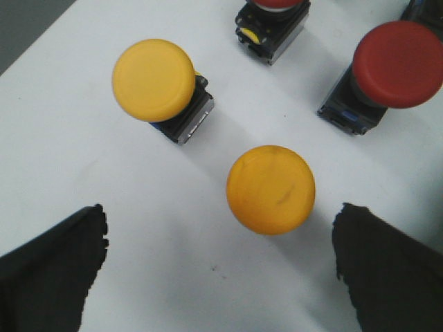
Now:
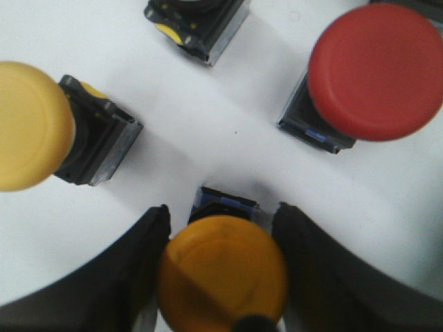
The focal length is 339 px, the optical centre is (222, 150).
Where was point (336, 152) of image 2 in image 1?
[363, 133]
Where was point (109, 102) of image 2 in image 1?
[203, 79]
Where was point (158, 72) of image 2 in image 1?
[229, 67]
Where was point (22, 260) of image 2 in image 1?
[111, 199]
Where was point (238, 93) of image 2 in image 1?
[289, 87]
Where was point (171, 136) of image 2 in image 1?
[234, 115]
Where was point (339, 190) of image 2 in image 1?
[363, 167]
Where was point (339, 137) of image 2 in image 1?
[368, 116]
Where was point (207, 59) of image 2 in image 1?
[271, 58]
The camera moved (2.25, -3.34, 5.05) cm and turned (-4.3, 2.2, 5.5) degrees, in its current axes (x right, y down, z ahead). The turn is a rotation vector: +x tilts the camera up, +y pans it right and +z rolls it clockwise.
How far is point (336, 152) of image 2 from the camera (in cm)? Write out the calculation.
Same point in image 1: (363, 133)
Lens distortion: small
With the camera's turn undone = (363, 133) rotated by (4.3, -2.2, -5.5) degrees = (346, 95)
Shift in y = 95 − 152 = -57 px
Pixels from centre = 95 − 150 = -55 px
Depth = (focal length × move down − pixels from centre × move ahead) ÷ shift = (339 × (-3.34) − (-55) × 5.05) ÷ (-57) = (-1132.26 − (-277.75)) ÷ (-57) = -854.51 ÷ (-57) = 15.0 cm
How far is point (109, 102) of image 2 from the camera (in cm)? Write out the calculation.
Same point in image 1: (203, 79)
Lens distortion: small
With the camera's turn undone = (203, 79) rotated by (4.3, -2.2, -5.5) degrees = (181, 55)
Shift in x = 181 − 109 = 72 px
Pixels from centre = 181 − 222 = -41 px
Depth = (focal length × move right − pixels from centre × move ahead) ÷ shift = (339 × 2.25 − (-41) × 5.05) ÷ 72 = (762.75 − (-207.05)) ÷ 72 = 969.8 ÷ 72 = 13.5 cm
